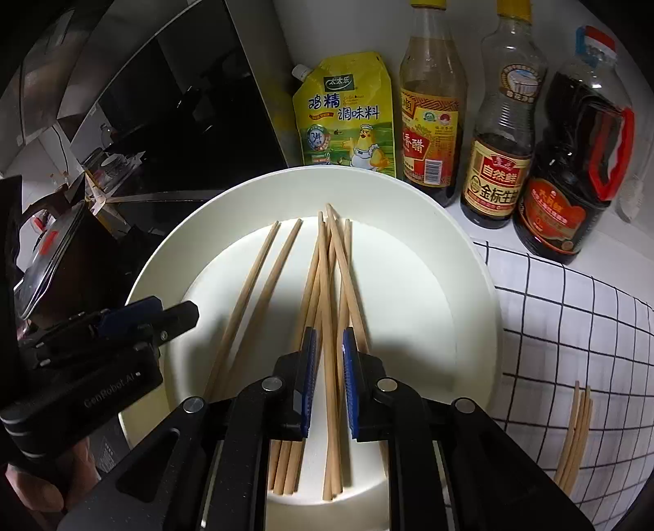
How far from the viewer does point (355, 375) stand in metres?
0.086

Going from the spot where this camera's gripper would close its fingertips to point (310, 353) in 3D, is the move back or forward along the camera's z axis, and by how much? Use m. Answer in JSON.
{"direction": "back", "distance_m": 0.030}

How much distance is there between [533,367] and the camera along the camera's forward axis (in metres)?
0.153

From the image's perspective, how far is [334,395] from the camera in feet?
0.516

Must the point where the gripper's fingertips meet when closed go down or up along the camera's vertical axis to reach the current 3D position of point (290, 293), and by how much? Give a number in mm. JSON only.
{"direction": "up", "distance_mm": 24}

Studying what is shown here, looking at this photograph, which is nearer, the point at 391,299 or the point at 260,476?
the point at 260,476

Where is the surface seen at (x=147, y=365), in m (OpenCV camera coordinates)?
(-0.073, 0.035, 0.078)

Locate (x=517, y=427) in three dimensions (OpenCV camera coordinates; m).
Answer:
(0.151, 0.119, 0.131)

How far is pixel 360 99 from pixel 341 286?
215 millimetres

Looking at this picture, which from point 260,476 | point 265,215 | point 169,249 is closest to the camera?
point 260,476

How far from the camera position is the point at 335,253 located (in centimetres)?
22.5

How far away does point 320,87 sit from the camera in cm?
23.6

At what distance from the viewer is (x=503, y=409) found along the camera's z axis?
144 millimetres

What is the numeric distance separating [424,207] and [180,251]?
9.01 inches

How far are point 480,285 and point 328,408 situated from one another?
125 mm

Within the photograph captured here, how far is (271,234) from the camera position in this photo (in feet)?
0.826

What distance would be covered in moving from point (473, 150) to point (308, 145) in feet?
0.663

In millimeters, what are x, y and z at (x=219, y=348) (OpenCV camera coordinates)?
(-94, 60, 196)

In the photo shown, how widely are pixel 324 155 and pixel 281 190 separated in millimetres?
102

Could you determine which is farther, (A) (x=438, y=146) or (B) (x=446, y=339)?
(A) (x=438, y=146)

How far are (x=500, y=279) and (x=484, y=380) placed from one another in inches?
5.09

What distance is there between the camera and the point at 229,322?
0.676 ft

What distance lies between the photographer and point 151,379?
78mm

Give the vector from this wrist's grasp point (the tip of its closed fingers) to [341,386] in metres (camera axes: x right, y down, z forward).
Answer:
(0.008, 0.037, 0.031)

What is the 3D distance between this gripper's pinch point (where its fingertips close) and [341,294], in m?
0.074

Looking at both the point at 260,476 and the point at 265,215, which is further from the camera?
the point at 265,215

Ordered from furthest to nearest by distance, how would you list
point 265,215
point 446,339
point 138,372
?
point 265,215, point 446,339, point 138,372
